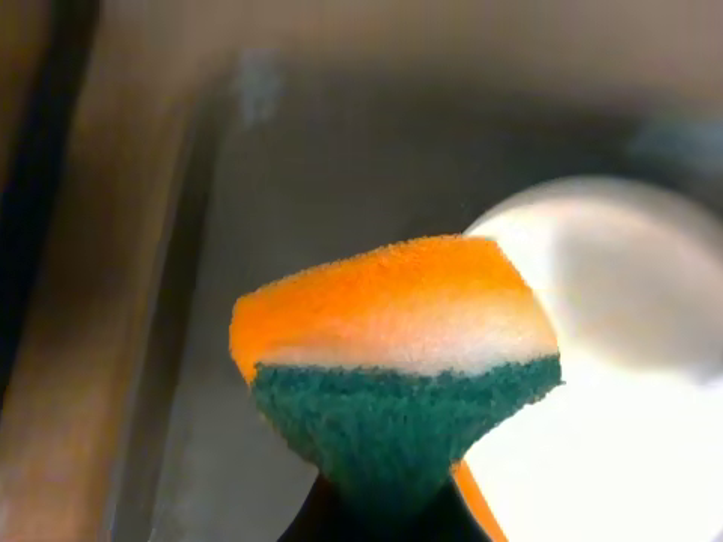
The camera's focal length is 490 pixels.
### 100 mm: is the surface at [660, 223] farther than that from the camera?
Yes

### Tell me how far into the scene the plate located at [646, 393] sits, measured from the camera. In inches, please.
About 8.5 in.

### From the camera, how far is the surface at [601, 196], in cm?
The camera is 23.9 cm from the surface at [601, 196].

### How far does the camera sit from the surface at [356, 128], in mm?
The camera is 244 mm from the surface at [356, 128].

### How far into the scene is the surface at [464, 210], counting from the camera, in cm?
About 23.6 cm.

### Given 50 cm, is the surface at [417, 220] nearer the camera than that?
Yes

